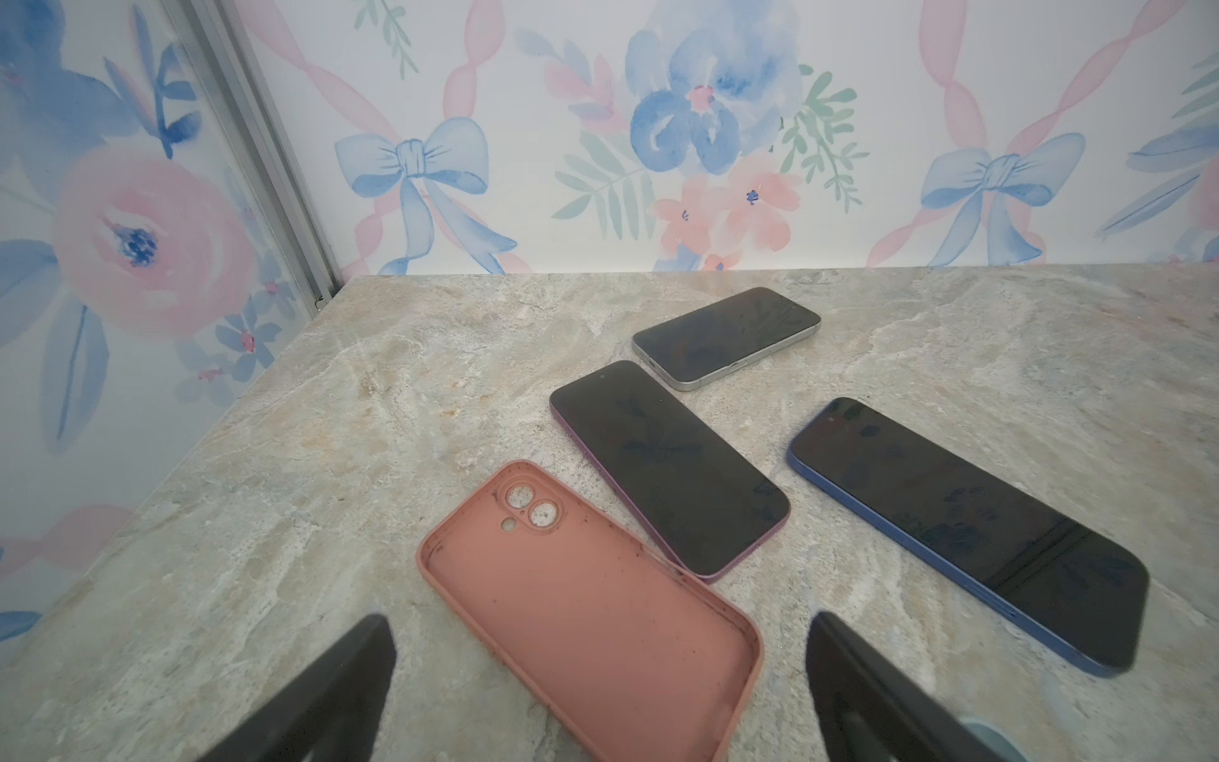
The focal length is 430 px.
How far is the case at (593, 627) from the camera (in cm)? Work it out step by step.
Actual span ≈ 15.3 cm
Opposite edges: (448, 517), (732, 732)
Span in pixels = √((732 - 448)² + (732 - 517)²) = 356 px
Depth = focal length · actual span / span in pixels = 430 · 15.3 / 356 = 18.5 cm
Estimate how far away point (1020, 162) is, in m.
0.414
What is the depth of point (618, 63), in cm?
36.7
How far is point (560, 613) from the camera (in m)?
0.188
